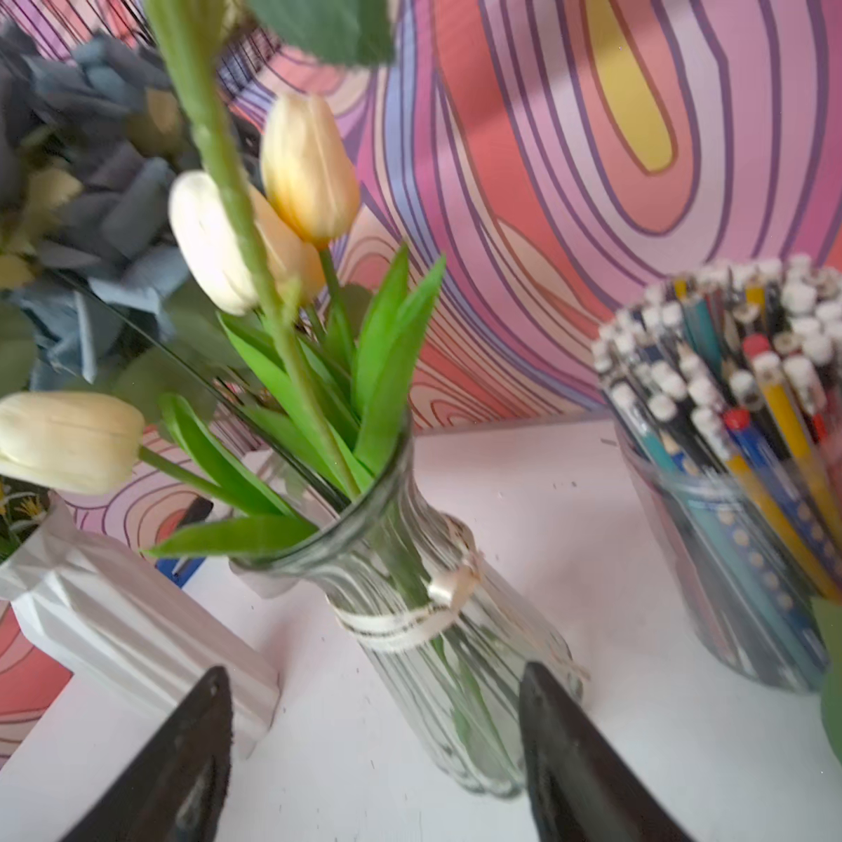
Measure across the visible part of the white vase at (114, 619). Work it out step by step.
Actual span ≈ 23.8 cm
Edges: (17, 550), (267, 729)
Span in the image = √((267 - 17)² + (729 - 550)²) = 307 px
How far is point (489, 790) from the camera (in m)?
0.28
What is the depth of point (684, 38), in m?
0.29
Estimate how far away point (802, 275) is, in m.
0.17
